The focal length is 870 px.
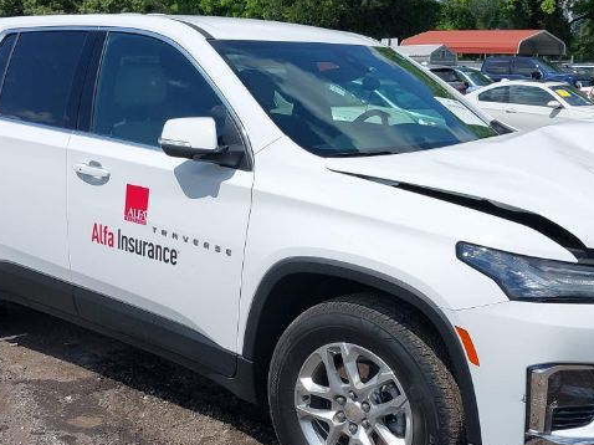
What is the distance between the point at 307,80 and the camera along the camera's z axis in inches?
153

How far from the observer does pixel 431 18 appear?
52.1 meters

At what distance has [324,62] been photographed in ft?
13.4

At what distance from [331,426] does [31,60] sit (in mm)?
2631

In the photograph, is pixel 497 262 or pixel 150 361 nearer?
pixel 497 262

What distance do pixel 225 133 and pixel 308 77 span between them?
1.79ft

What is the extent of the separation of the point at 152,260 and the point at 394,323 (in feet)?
4.16

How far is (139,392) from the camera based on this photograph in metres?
4.55

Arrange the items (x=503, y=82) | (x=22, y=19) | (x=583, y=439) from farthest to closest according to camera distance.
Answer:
(x=503, y=82) → (x=22, y=19) → (x=583, y=439)

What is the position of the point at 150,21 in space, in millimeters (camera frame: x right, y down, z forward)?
(-683, -935, 4116)

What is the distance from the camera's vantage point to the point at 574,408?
9.03 feet

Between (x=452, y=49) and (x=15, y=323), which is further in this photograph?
(x=452, y=49)

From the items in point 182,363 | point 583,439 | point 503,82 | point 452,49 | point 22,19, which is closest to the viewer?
point 583,439

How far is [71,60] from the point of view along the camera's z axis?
4.40 m

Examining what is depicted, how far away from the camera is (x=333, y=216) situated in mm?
3186

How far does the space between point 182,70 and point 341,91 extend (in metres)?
0.71

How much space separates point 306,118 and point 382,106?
0.50 meters

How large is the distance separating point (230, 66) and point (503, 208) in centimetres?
142

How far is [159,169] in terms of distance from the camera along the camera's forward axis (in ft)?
12.3

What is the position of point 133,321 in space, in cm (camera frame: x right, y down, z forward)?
(-75, 45, 396)

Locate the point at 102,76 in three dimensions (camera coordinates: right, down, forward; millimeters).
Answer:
(-938, -701, 4224)

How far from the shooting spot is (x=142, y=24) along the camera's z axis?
413 cm

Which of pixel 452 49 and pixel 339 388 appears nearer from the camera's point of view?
pixel 339 388
